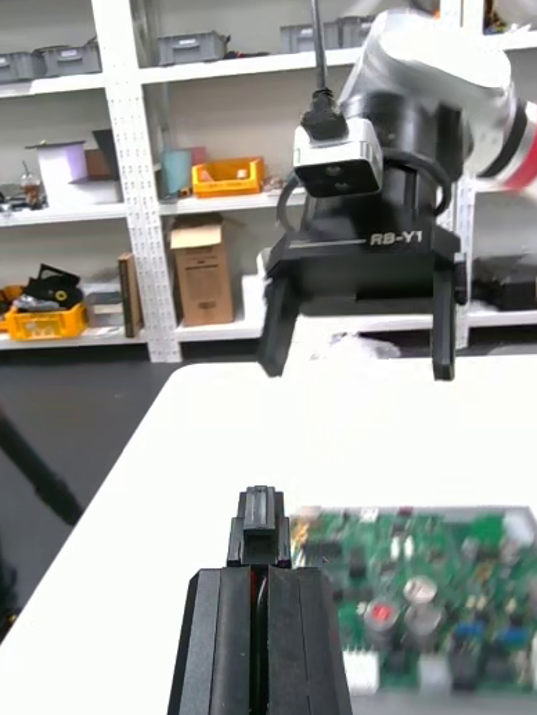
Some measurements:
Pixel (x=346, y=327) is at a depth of 2.63 m.
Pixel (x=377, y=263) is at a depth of 0.32 m.
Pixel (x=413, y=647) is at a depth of 0.30 m.
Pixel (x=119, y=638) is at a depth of 0.50 m.
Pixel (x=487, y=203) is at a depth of 2.65 m.
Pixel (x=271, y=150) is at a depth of 2.70 m.
